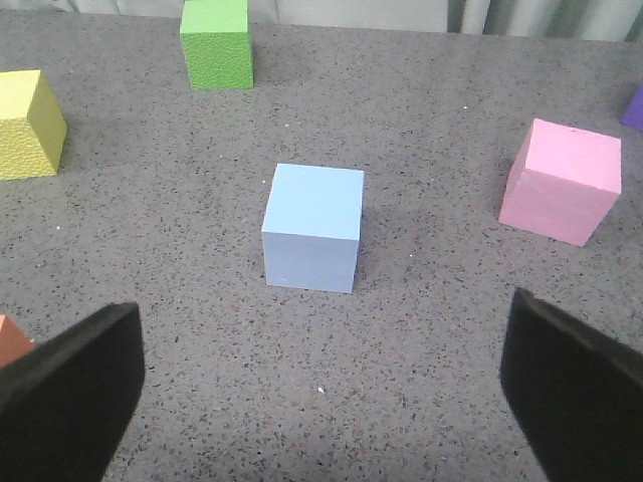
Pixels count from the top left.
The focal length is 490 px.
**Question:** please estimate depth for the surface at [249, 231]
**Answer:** I'd estimate 37.6 cm.

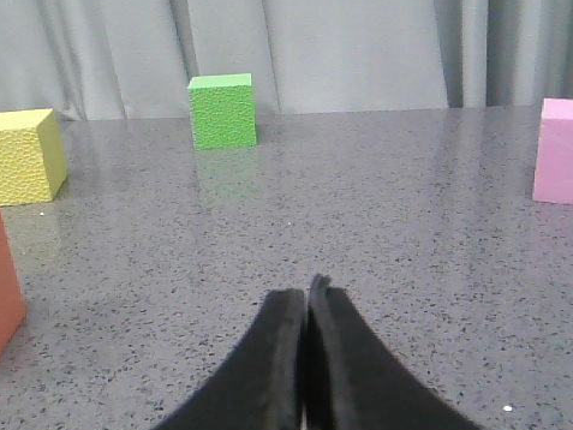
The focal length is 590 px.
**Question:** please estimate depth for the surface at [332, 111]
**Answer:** I'd estimate 69.3 cm.

